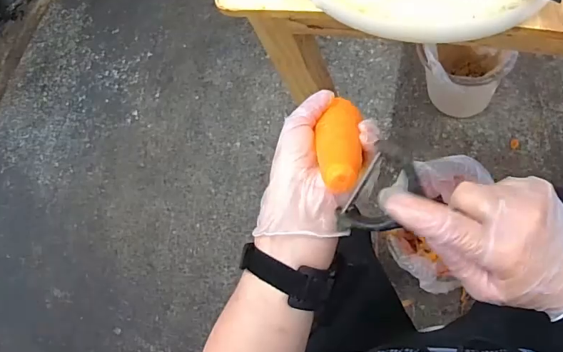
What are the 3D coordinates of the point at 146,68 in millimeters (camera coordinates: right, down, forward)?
(-468, -345, 1418)

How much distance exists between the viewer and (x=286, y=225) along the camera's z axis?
13.24 inches

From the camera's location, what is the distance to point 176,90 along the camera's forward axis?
1376 mm

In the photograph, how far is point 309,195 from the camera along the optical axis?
338 millimetres

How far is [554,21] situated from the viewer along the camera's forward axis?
1.262 feet

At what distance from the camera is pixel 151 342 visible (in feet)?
3.667

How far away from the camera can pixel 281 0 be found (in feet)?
1.597

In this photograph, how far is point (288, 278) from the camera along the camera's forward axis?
1.095 ft

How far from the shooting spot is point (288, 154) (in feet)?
1.149

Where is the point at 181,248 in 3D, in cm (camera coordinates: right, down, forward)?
(-28.5, 20.8, 120.6)

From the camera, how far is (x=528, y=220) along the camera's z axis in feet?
0.779

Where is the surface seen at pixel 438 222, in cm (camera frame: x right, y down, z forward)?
(9.0, 2.9, 24.6)
